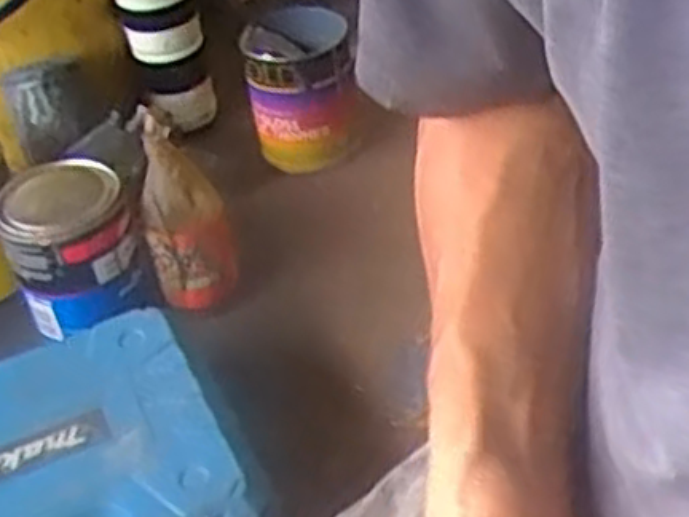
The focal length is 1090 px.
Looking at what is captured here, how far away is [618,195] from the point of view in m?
0.272

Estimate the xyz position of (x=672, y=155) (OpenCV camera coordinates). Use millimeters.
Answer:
(79, -25, 261)

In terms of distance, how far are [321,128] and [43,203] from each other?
11.45 inches

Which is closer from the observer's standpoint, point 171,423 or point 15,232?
point 171,423

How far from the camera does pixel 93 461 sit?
706mm

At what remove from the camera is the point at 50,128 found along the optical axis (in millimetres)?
984

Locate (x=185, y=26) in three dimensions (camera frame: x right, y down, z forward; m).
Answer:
(-0.153, -0.224, 1.075)

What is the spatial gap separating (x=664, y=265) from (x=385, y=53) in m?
0.162

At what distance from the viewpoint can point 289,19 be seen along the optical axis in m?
1.054

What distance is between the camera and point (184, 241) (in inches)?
34.69

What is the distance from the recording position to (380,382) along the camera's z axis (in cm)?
85.5

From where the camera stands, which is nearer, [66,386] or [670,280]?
[670,280]

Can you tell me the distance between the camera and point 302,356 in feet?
2.863

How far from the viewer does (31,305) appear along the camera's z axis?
0.897 meters

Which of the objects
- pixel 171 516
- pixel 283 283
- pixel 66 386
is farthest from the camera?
pixel 283 283

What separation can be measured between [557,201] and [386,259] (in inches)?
21.51

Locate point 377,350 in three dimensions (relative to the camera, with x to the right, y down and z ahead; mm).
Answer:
(27, 75, 889)

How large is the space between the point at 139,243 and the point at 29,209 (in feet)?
0.286

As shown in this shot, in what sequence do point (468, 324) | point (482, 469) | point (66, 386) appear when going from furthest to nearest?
point (66, 386) → point (468, 324) → point (482, 469)

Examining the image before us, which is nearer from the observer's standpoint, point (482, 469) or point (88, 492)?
point (482, 469)

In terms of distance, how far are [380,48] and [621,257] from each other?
6.13 inches

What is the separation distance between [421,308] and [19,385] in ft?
1.068

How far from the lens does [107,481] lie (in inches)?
27.21
